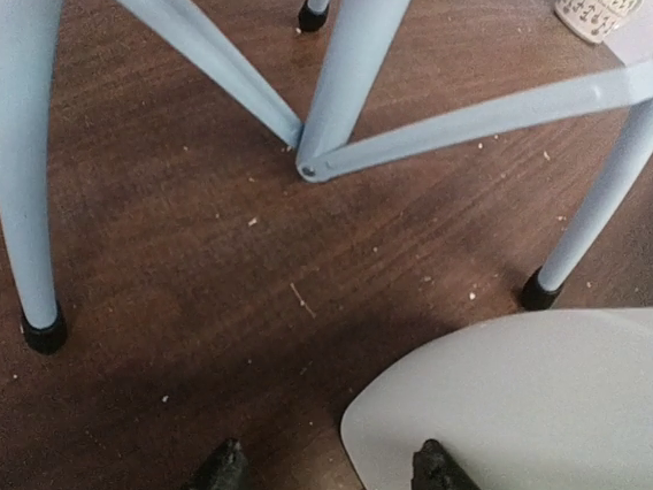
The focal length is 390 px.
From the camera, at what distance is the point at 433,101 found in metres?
0.249

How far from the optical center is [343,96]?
129mm

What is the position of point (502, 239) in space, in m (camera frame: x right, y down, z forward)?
(0.104, -0.004, 0.213)

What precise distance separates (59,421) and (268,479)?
92mm

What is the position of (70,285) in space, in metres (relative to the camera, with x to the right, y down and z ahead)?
(-0.115, 0.017, 0.147)

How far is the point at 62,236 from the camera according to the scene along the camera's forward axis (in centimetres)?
15.5

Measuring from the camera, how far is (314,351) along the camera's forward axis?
0.163m

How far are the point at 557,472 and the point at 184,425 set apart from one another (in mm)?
132

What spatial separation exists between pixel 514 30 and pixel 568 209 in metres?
0.234

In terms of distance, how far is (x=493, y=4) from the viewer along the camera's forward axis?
14.26 inches

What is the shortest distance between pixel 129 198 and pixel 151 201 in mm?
12

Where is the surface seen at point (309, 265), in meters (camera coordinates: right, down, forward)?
(-0.008, 0.009, 0.179)

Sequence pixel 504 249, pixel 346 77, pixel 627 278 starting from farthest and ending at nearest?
pixel 627 278, pixel 504 249, pixel 346 77

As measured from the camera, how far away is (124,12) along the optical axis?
0.745 feet

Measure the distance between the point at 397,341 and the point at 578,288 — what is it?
0.139 meters

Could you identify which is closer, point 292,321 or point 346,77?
point 346,77

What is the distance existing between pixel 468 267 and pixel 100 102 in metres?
0.229

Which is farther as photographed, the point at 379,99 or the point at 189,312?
the point at 379,99

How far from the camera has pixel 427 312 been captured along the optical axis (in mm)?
182

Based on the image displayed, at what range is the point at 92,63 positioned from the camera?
20.1cm

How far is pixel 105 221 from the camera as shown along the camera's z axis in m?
0.163

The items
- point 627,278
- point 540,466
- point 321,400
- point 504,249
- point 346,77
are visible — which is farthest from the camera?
point 627,278

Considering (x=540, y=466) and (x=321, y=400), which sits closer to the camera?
(x=540, y=466)
